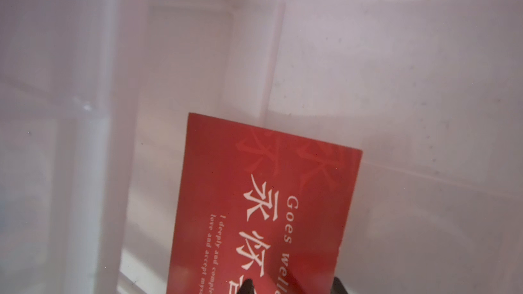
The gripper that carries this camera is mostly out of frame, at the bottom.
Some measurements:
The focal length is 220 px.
To point my fingers straight at the red postcard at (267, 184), up or down in my image? -> up
Which side would I find the red postcard on relative to my fingers, left or right? -> left
